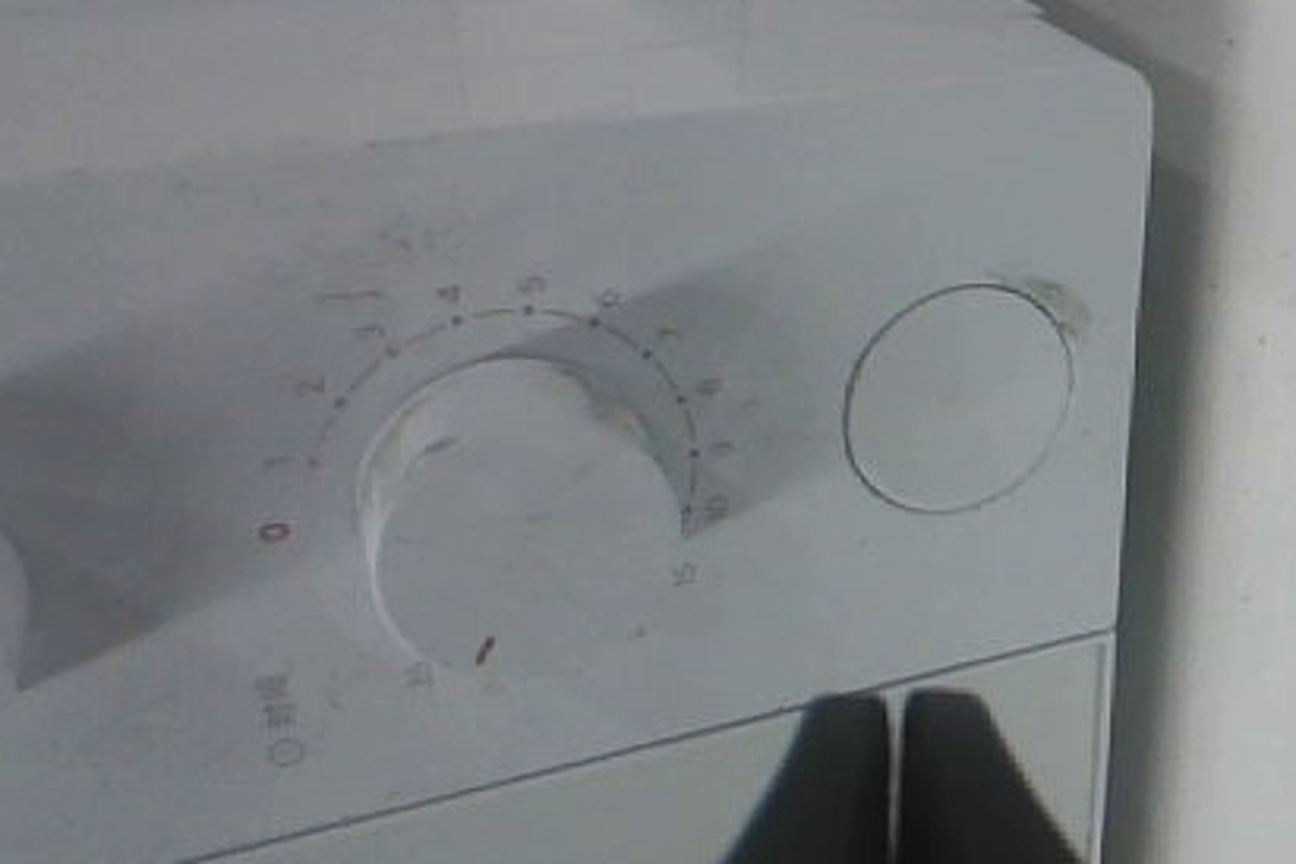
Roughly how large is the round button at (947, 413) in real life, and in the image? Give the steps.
Real size ~ 3.5 cm
Endpoints: (884, 496), (1033, 304)
Size in pixels = sqrt((1033 - 884)**2 + (496 - 304)**2) = 243 px
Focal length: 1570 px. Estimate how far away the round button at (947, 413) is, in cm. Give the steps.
Depth = focal length * real size / size in pixels = 1570 * 3.5 / 243 = 22.6 cm
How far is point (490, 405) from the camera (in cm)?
18.6
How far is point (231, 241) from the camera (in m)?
0.179
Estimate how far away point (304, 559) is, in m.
0.197
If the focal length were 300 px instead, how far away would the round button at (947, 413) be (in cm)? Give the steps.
Depth = focal length * real size / size in pixels = 300 * 3.5 / 243 = 4.3 cm
